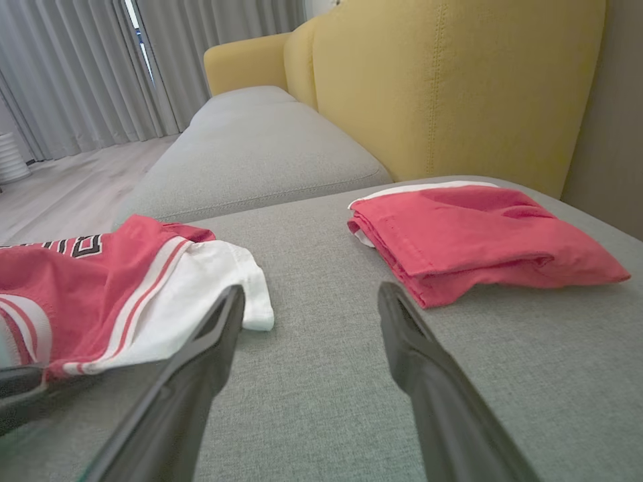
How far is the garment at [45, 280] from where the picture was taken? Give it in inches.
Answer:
about 9.0 in
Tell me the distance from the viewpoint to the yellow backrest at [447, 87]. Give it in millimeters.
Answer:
about 538 mm
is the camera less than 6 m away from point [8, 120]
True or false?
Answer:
true
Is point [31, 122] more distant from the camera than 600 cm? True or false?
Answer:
false
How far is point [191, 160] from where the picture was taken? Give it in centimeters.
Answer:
about 75.2 cm
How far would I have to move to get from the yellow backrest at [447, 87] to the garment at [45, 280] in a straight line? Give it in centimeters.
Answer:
about 57.1 cm
